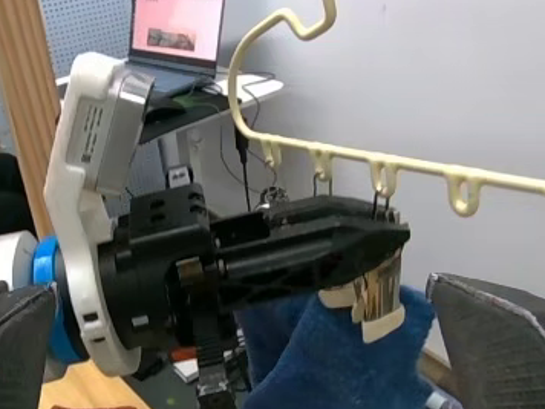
Query: The surface at (375, 391) or the surface at (68, 255), farther from camera?
Result: The surface at (375, 391), I'd say.
Query: please estimate depth for the surface at (121, 81)
Result: Around 19.9 cm.
Query: Distance of the surface at (13, 351) from the lens?
Result: Approximately 7.8 cm.
Query: Which is further off, the surface at (261, 236) or the surface at (476, 376)?
Result: The surface at (261, 236), it's more distant.
Query: How far into the scene is the surface at (26, 376), counting from the camera?
Result: 8.5 cm, roughly.
Query: Say how far the surface at (26, 376) is from the surface at (68, 255).
Result: roughly 13.1 cm
Query: Give the 3D distance separating the surface at (261, 236) and the surface at (13, 351).
Result: I get 16.3 cm.
